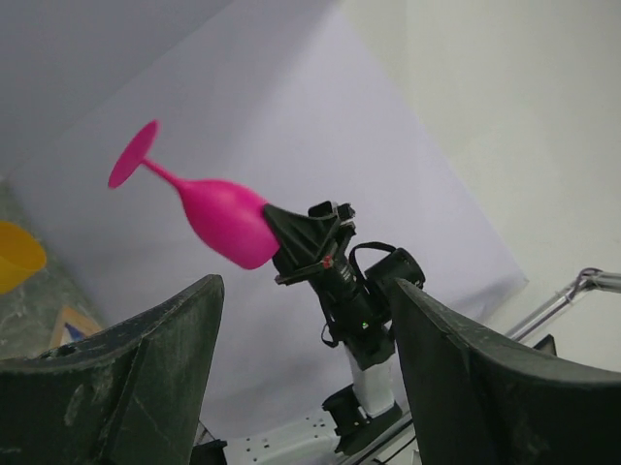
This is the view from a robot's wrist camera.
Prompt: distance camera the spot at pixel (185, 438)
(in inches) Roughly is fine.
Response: 4in.

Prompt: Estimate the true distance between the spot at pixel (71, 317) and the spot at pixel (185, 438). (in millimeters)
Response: 761mm.

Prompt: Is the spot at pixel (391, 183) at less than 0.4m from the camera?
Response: No.

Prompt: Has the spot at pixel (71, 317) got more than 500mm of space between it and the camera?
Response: Yes.

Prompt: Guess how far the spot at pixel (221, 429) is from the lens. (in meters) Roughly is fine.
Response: 0.88m.

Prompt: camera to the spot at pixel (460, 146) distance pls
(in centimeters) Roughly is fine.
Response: 94cm.

